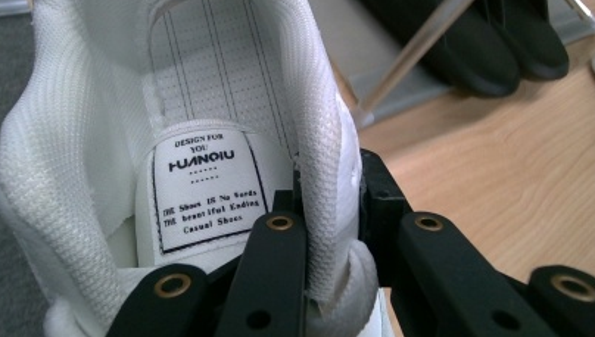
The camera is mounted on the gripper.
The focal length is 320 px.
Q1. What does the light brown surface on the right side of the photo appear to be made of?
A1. Wood or wood-effect laminate

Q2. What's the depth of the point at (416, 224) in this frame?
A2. 0.074m

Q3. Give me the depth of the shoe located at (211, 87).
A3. 0.158m

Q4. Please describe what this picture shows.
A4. The picture shows a close view of a white shoe with a printed label inside, held at its edge by a black gripper, with black footwear and a metal rack in the background above a light brown surface.

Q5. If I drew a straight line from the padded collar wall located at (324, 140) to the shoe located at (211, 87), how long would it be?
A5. 0.099m

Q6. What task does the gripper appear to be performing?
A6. The gripper appears to be grasping the side of a white shoe, possibly to pick it up or move it.

